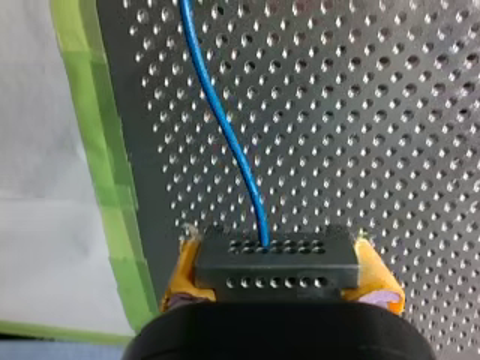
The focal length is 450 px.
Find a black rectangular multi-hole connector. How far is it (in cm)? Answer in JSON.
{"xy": [303, 269], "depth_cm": 11.3}
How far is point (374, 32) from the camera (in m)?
0.321
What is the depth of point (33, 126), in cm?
43.0
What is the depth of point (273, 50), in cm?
34.1
